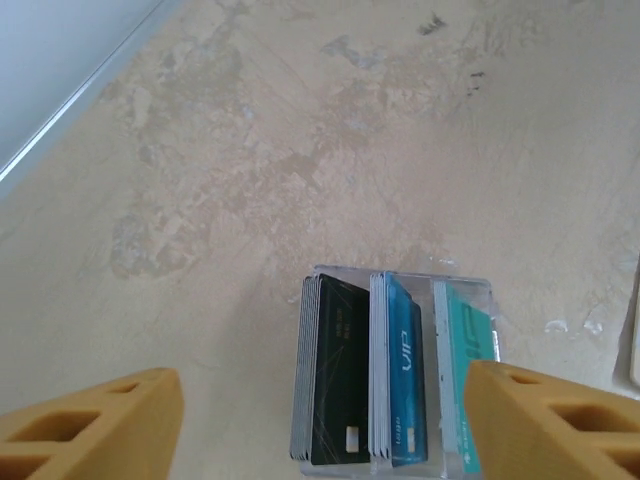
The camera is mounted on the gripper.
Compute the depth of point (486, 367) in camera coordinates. 83 mm.
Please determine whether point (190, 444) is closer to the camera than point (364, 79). Yes.
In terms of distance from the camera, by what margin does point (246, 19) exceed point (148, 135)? 53 mm.
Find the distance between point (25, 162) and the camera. 357 mm.
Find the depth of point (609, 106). 317 mm.
